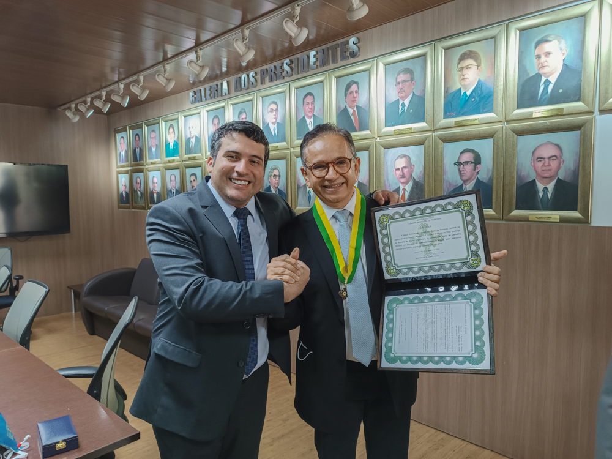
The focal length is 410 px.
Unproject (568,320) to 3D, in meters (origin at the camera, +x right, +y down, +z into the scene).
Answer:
(1.53, 0.53, 2.42)

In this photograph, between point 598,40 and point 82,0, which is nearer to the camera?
point 598,40

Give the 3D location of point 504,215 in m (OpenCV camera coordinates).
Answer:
(1.26, -0.09, 2.63)

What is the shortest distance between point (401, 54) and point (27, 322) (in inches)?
124

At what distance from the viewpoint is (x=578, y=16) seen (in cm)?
225

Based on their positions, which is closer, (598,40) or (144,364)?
(598,40)

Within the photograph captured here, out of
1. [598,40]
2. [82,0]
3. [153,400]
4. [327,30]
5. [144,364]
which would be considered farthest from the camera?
[144,364]

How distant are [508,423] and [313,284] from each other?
77.8 inches

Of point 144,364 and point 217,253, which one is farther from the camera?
point 144,364

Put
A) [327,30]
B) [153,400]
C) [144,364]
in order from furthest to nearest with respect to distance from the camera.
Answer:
[144,364]
[327,30]
[153,400]

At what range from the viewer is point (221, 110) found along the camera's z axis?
4.48 metres

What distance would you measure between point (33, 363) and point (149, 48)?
2.68 meters

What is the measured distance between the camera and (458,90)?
2.74 m

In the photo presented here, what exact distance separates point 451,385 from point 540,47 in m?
2.24

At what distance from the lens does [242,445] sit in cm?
162

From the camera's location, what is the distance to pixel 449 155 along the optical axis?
2.84m

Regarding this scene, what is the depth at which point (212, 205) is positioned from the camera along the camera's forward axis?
1527 mm

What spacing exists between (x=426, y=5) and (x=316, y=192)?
1.93 meters

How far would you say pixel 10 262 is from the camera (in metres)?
5.07

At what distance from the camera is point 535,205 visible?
250 centimetres

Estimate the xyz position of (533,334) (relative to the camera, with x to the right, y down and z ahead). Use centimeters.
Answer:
(140, 65, 256)

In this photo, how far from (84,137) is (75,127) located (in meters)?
0.18

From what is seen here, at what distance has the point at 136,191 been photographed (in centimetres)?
596
